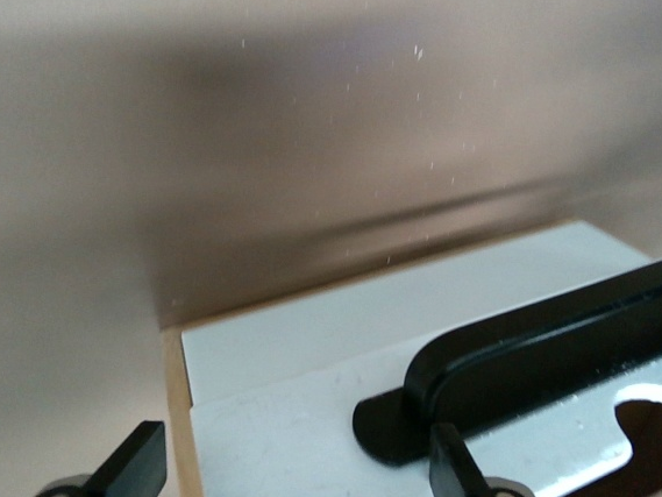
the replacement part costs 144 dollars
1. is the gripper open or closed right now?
it's open, with a wide gap between the two fingers.
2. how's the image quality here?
it's a bit soft and grainy, with some bright glare at the lower right.
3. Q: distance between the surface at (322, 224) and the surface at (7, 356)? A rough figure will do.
20 cm
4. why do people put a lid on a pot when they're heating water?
it traps the heat so the water boils faster.
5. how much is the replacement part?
it costs 144 dollars.
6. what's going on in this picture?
a robot gripper's two dark fingers are at the bottom edge, near a white board with wood-coloured edges and a black handle, in front of a shiny, brownish-grey metallic surface.
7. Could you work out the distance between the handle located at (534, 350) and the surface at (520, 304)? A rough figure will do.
10 cm
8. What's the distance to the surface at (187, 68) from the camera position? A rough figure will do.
22 cm
